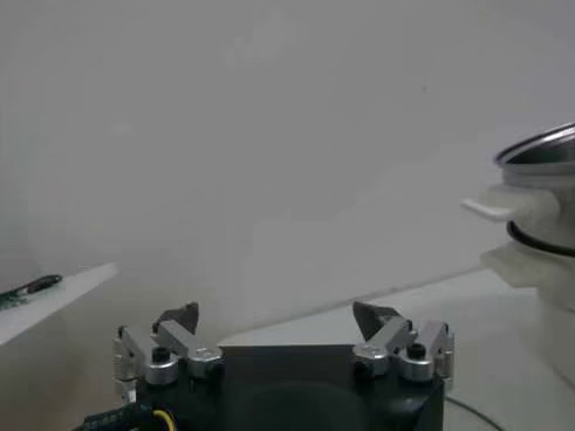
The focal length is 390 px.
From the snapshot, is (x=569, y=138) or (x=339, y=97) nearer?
(x=569, y=138)

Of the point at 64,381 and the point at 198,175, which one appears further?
the point at 64,381

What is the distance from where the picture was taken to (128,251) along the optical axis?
717 mm

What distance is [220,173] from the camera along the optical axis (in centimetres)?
68.3

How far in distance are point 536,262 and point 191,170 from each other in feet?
1.74

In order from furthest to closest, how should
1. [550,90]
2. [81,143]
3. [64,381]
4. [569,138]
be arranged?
[64,381] > [81,143] > [550,90] > [569,138]

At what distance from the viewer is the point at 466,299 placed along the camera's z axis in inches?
23.55

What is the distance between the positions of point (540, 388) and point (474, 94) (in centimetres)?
44.6

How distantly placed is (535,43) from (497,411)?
0.55m

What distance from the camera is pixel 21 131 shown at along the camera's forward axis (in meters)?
0.69

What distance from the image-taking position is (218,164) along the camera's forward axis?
2.231ft

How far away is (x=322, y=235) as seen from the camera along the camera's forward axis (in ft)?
2.28

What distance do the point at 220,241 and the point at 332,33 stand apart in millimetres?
402

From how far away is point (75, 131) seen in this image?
681 millimetres

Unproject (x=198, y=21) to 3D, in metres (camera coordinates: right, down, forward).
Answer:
(-0.151, -0.326, 0.638)

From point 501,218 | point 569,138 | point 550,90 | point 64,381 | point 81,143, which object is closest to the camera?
point 501,218

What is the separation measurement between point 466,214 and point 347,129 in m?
0.25

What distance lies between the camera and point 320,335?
24.22 inches

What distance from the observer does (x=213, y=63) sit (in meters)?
0.65

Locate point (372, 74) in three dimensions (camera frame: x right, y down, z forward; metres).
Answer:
(0.138, -0.230, 0.643)

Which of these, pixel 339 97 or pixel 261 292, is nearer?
pixel 339 97

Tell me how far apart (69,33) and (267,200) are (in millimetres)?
460

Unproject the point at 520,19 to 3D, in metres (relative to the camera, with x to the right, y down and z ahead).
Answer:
(0.356, -0.301, 0.619)
